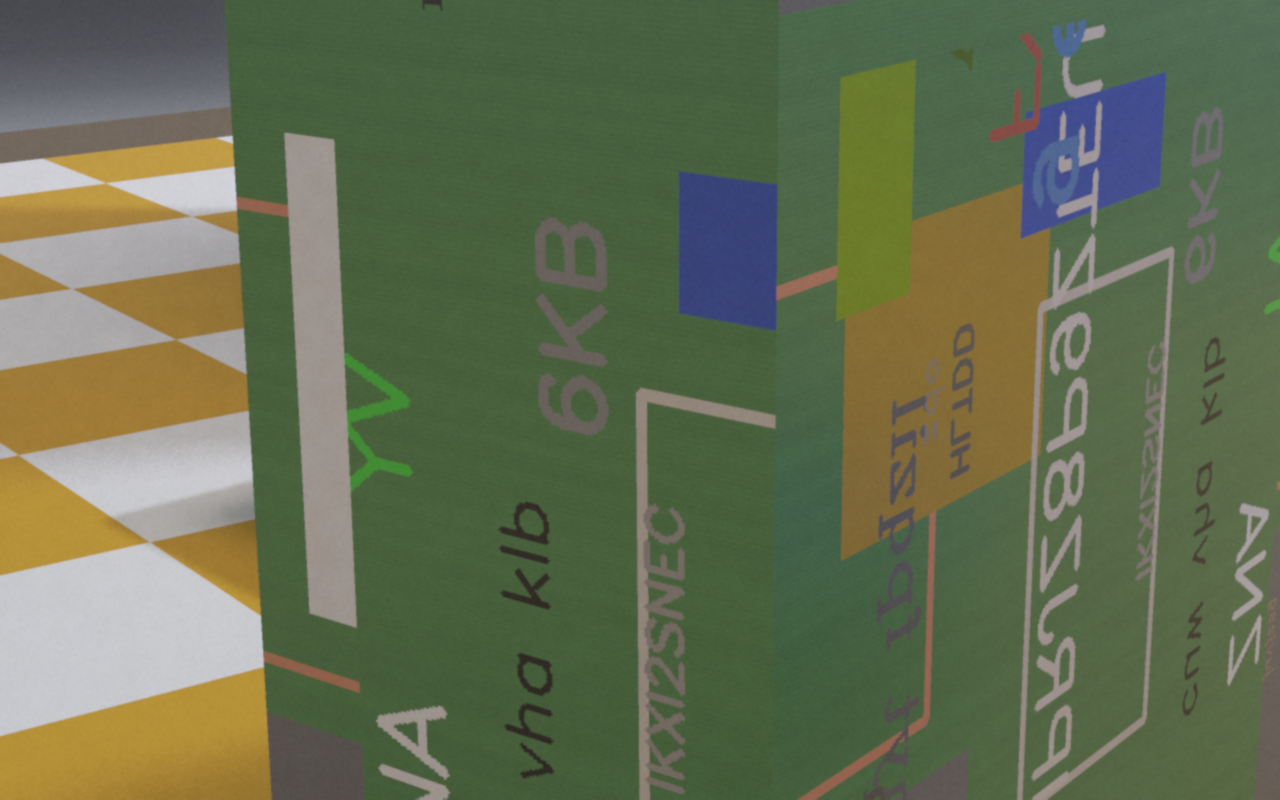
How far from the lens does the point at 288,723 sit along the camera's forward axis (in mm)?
223

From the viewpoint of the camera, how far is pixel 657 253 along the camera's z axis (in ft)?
0.598

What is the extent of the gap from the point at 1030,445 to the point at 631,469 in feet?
0.149

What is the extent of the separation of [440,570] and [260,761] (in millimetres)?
112

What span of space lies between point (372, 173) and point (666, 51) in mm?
34

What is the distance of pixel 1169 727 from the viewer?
0.255 meters

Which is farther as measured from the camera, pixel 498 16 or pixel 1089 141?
pixel 1089 141

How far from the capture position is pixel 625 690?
0.641ft

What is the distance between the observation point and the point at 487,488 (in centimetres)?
20.0

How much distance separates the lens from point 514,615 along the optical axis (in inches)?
7.92

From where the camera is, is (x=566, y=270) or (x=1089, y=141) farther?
(x=1089, y=141)

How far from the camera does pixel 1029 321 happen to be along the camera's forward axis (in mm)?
211

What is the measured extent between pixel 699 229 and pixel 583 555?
32 millimetres

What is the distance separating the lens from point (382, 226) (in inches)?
7.87

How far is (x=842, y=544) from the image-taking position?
0.191 metres

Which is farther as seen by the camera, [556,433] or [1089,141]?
[1089,141]

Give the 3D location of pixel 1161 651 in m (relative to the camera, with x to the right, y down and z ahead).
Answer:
(0.056, 0.027, 0.249)

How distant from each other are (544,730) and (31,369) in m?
0.315

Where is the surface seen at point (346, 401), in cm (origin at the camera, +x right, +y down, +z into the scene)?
(-2.6, 0.0, 20.8)

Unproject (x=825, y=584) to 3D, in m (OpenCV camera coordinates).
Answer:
(0.015, 0.015, 0.189)

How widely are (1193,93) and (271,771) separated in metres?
0.113
